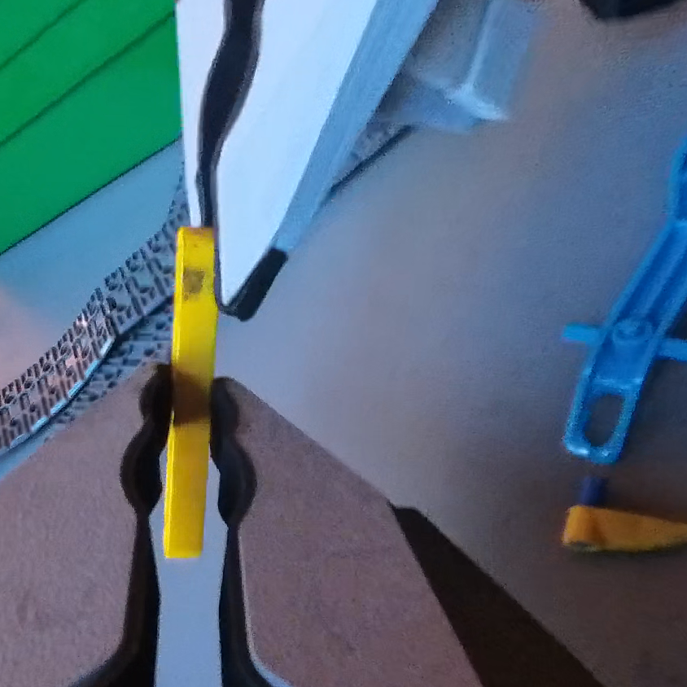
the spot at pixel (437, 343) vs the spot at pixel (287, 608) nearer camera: the spot at pixel (287, 608)
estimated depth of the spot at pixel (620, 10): 20.8 centimeters
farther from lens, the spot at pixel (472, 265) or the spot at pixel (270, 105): the spot at pixel (472, 265)
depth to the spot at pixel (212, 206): 13.2 centimeters
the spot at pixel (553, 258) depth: 20.3 centimeters
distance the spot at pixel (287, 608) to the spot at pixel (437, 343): 13.5 centimeters
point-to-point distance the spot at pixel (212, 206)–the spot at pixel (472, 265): 10.3 centimeters
